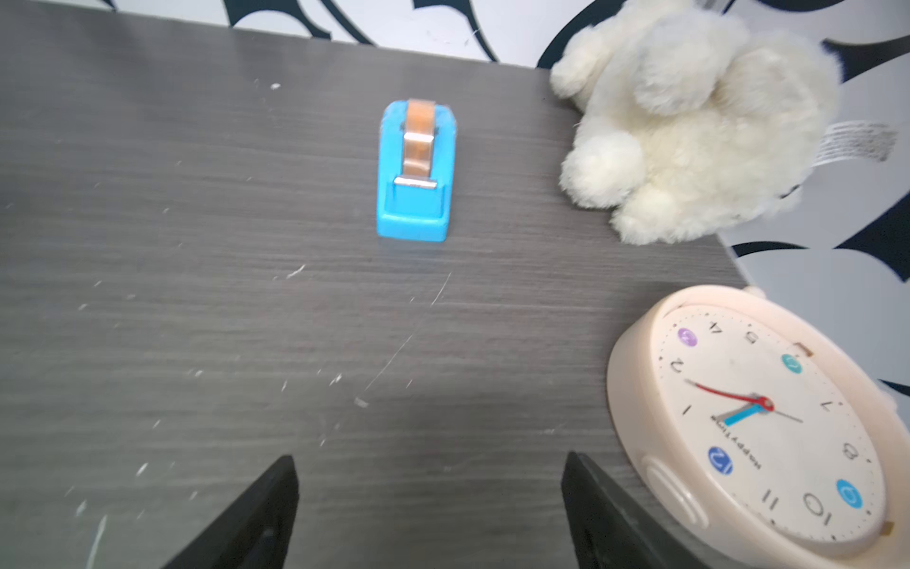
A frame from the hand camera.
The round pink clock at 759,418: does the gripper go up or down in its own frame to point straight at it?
In the end effector's frame, pointing straight at the round pink clock at 759,418 requires the gripper to move down.
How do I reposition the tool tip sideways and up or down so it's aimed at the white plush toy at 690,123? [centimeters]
Shift 15.8 centimetres to the right and 8.4 centimetres up.
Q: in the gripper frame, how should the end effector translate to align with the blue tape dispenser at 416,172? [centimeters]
1.8 centimetres to the left and 5.6 centimetres up should do it.
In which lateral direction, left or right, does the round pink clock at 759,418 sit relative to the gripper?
Right!
